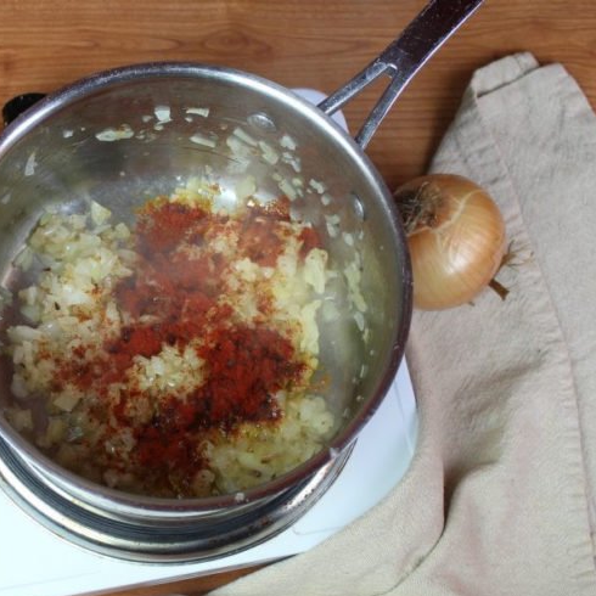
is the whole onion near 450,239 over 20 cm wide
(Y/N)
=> N
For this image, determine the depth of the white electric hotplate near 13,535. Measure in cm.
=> 83.5 cm
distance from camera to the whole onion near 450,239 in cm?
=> 87.2 cm
